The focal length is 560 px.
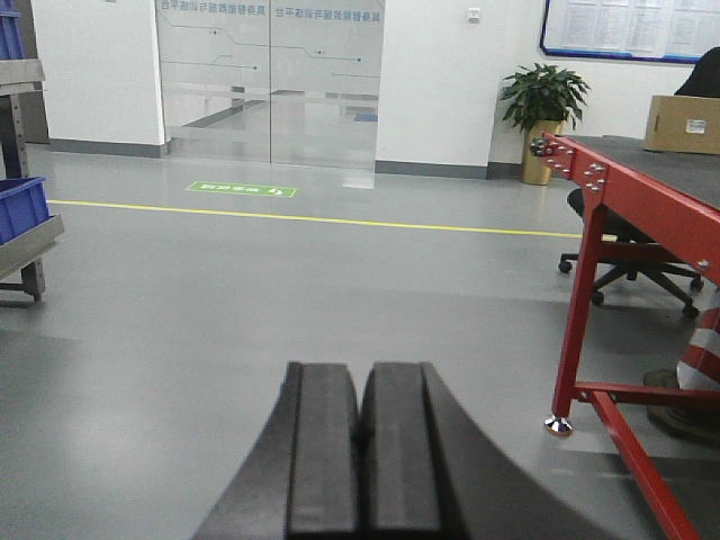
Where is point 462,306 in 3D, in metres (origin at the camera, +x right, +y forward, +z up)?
(0.429, 2.342, -0.227)

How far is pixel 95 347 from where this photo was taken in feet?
6.22

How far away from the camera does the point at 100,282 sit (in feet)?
7.81

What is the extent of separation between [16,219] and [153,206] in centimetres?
168.8

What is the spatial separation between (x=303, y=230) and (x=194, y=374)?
1.51 metres

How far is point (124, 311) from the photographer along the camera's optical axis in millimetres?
2150

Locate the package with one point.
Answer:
[683,125]

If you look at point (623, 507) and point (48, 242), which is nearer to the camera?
point (623, 507)

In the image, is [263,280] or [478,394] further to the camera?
[263,280]

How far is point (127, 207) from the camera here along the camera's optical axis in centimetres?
343.0

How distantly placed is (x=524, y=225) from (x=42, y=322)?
8.761 feet

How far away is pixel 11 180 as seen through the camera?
6.387 ft

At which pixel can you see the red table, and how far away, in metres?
(630, 186), 1.254 metres

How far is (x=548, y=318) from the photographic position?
228.3cm

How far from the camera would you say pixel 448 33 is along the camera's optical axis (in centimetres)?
437.5

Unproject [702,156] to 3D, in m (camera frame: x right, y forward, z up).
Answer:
(0.937, 1.544, 0.264)

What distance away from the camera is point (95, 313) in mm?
2118

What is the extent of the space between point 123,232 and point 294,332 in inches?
57.36

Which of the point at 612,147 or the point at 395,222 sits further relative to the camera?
the point at 395,222
